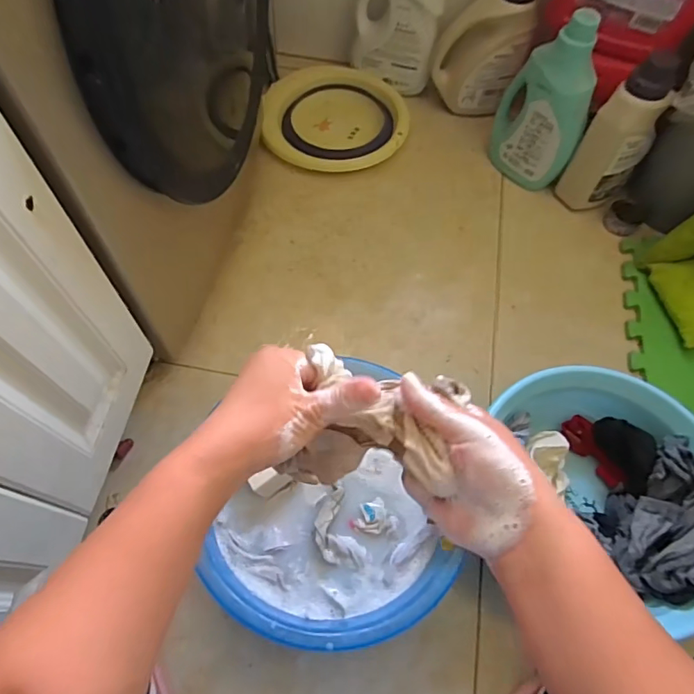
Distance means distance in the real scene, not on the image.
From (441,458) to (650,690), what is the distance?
144mm

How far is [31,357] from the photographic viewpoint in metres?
0.458

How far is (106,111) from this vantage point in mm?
442

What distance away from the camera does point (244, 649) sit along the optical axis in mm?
619

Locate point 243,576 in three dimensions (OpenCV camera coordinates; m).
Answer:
(-0.132, 0.292, 0.603)

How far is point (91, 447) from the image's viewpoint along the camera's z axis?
1.870ft

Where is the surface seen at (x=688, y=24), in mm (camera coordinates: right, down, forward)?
(570, -536, 883)

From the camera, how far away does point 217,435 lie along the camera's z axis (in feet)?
0.880

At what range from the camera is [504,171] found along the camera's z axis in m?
1.078

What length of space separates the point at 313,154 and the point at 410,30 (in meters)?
0.304

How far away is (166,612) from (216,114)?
0.842 meters

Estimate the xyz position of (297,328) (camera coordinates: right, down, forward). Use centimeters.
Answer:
(-8.8, -3.1, 87.0)

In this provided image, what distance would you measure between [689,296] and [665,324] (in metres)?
0.057

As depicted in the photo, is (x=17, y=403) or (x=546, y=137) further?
(x=546, y=137)

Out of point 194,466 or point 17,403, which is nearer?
point 194,466

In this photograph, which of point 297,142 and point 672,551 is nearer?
point 672,551

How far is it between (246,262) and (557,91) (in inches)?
24.46

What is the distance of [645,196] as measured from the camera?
1.030 metres

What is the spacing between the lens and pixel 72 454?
535 mm

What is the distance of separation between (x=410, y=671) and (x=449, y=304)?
580 millimetres

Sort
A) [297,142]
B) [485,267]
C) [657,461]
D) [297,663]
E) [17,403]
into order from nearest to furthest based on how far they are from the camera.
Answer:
[17,403], [297,663], [657,461], [485,267], [297,142]

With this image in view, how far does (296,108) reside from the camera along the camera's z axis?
111.7 cm

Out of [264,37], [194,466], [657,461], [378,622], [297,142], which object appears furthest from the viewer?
[297,142]
